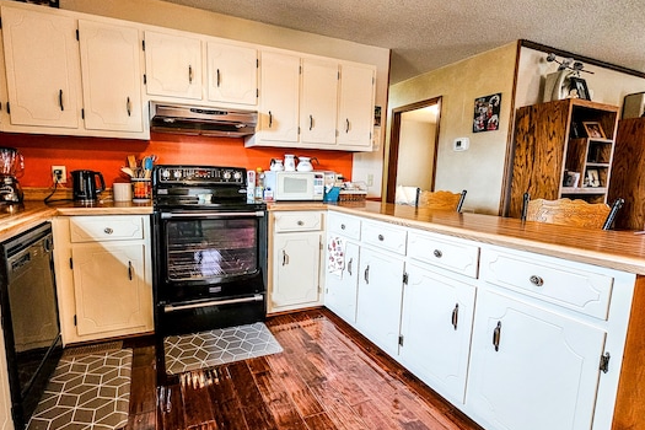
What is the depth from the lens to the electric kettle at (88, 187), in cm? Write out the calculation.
Edges: (71, 185), (105, 185)
Real size across the view ≈ 24.1 cm
Apparent size = 105 - 71 = 34 px
Focal length ≈ 320 px
Depth = focal length × real size / apparent size = 320 × 24.1 / 34 = 226.8 cm
